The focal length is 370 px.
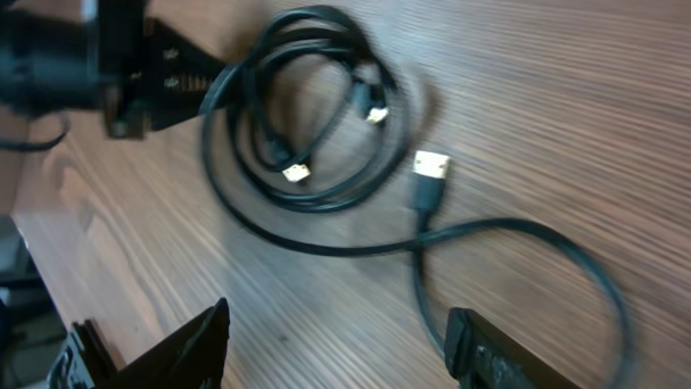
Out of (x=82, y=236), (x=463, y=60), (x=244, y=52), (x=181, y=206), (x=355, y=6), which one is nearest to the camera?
(x=463, y=60)

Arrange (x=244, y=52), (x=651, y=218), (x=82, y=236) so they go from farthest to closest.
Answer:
(x=82, y=236), (x=244, y=52), (x=651, y=218)

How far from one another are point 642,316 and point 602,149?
0.07m

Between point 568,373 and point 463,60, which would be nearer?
point 568,373

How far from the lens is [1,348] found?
5.589 feet

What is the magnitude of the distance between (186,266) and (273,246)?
117mm

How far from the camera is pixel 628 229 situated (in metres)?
0.15

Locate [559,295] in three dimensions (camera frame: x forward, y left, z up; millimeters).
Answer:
(164, -95, -45)

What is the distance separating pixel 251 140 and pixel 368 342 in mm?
171

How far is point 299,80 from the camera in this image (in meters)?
0.26

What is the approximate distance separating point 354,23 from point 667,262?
20.2 centimetres

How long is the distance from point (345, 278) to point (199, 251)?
0.518 ft

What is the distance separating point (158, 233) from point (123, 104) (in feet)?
0.55

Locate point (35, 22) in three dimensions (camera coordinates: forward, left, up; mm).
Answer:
(211, 181, 101)

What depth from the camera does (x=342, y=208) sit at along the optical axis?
234 millimetres

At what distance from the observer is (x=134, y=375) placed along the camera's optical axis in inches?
2.34

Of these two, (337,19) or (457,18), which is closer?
(457,18)

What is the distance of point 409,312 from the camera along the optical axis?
206mm

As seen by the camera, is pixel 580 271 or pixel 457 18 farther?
pixel 457 18

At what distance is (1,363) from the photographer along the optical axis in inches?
66.74

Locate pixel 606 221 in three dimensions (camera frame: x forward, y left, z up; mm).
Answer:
(155, -110, -11)

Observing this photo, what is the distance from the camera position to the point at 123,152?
1.363 ft

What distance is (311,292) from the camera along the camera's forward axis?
0.811ft
